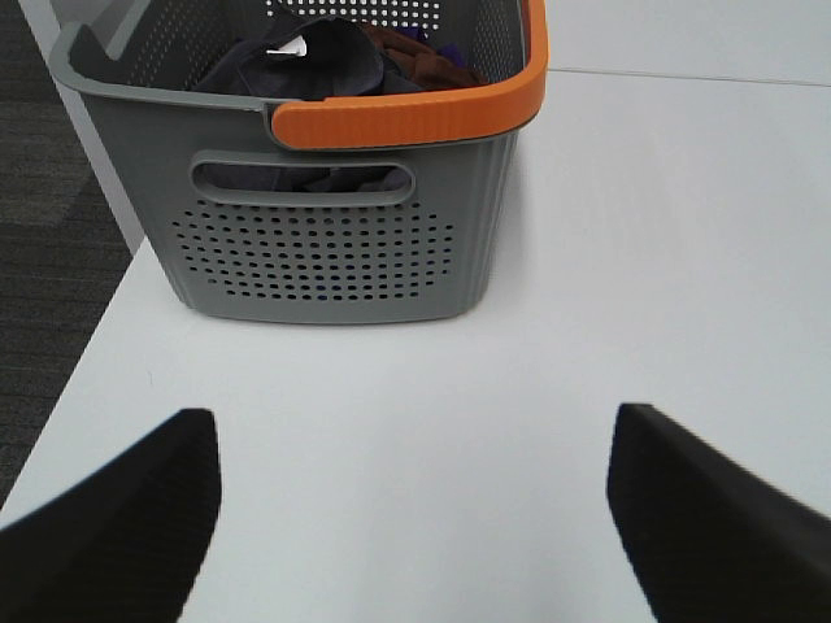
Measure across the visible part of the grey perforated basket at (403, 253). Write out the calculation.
Actual size ≈ 21.9 cm
Edges: (113, 161), (508, 161)
Size in the image = 508 − 113 = 395 px
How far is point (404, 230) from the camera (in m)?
0.382
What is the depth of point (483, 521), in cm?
36.6
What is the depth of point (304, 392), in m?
0.422
